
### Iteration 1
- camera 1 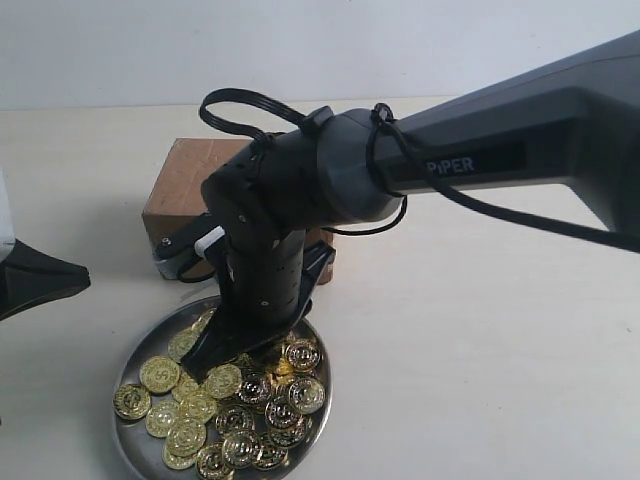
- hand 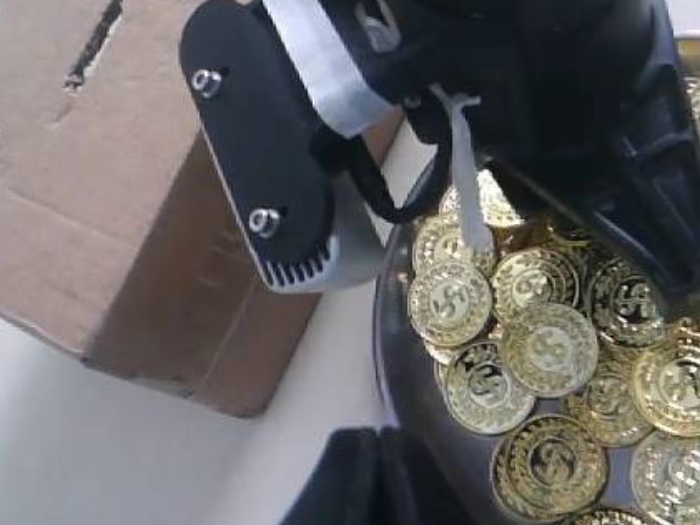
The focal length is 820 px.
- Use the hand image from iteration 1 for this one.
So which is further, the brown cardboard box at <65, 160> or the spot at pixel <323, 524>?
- the brown cardboard box at <65, 160>

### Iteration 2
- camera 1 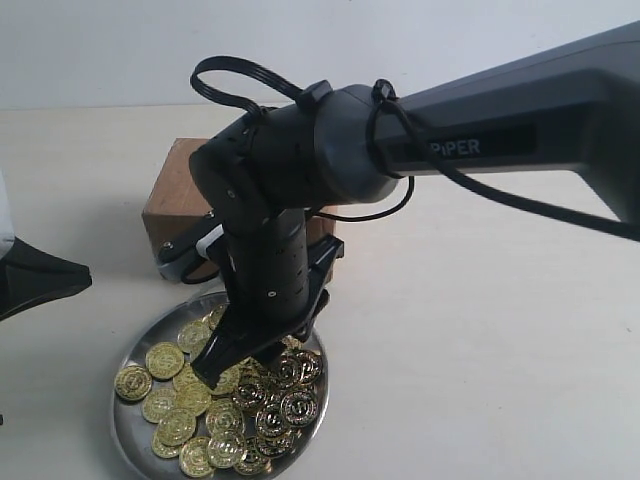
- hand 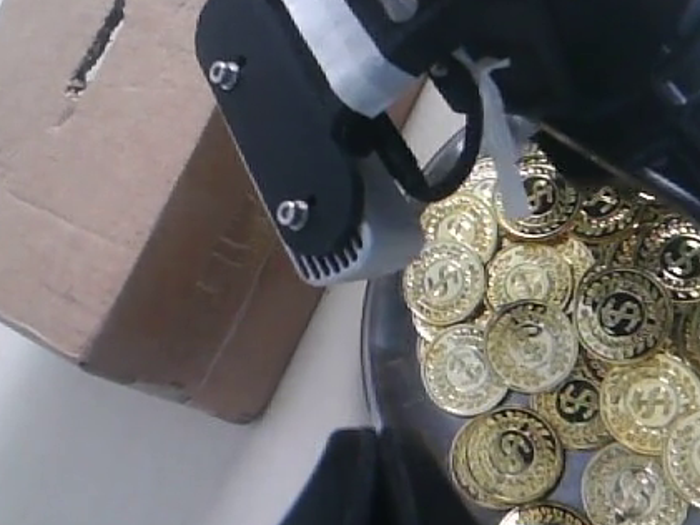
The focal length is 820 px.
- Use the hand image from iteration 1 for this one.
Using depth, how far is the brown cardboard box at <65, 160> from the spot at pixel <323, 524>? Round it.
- 9 inches or so.
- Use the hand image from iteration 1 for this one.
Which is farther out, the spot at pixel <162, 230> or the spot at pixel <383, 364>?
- the spot at pixel <383, 364>
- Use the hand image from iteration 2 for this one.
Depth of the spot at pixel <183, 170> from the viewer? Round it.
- The spot at pixel <183, 170> sits about 10 inches away.
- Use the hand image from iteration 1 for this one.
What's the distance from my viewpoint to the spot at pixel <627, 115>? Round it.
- Roughly 8 inches.
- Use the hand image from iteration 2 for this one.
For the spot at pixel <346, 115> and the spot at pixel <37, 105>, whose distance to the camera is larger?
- It would be the spot at pixel <37, 105>.
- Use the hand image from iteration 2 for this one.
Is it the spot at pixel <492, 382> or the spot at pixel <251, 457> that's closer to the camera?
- It looks like the spot at pixel <492, 382> is nearer.
